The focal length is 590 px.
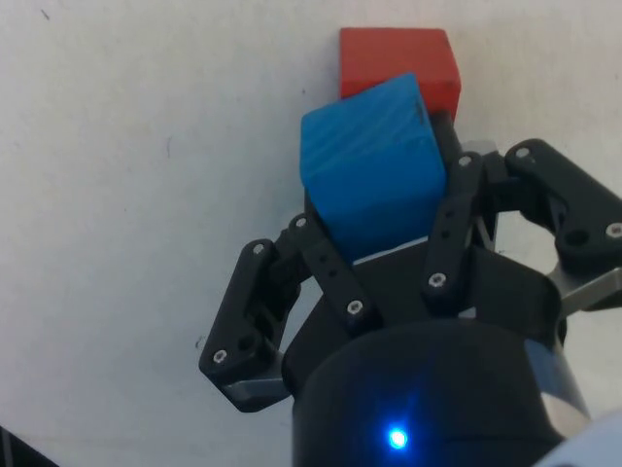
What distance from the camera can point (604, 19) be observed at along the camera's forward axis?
270mm

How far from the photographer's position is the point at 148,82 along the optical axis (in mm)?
296

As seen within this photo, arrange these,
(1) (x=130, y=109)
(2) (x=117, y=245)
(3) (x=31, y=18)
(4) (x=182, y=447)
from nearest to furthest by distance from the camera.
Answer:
1. (3) (x=31, y=18)
2. (1) (x=130, y=109)
3. (2) (x=117, y=245)
4. (4) (x=182, y=447)

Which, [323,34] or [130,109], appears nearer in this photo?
[323,34]

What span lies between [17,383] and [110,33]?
32.7 cm

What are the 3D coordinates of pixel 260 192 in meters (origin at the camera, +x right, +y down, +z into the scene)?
(-0.030, -0.030, 0.342)

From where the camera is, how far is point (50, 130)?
1.042 feet

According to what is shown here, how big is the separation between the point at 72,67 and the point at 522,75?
220 mm

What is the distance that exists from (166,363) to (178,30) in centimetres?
26.9

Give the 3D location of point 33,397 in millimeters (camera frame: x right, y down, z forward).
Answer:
(-232, 128, 496)

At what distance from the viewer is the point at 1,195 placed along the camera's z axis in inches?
13.74

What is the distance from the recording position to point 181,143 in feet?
1.051

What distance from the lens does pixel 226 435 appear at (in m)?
0.533

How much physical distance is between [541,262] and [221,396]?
273 millimetres

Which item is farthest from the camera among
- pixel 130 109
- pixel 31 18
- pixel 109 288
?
pixel 109 288

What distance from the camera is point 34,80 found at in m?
0.298

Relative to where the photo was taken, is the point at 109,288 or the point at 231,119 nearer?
the point at 231,119

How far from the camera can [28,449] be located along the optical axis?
559 millimetres

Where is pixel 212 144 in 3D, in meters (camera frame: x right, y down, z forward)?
(-0.054, -0.054, 0.320)

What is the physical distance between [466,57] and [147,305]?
263 mm

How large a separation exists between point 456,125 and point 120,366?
31.4 cm

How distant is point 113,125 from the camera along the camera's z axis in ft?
1.032

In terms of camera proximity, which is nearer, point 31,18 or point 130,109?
point 31,18
